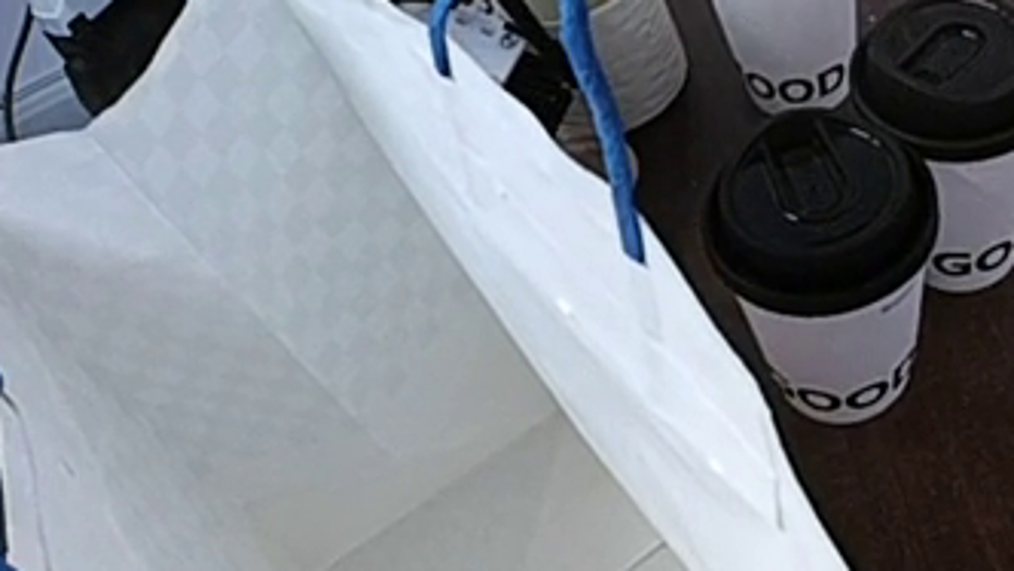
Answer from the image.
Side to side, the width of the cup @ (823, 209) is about 3.1 inches.
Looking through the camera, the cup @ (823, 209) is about 13.8 inches away.
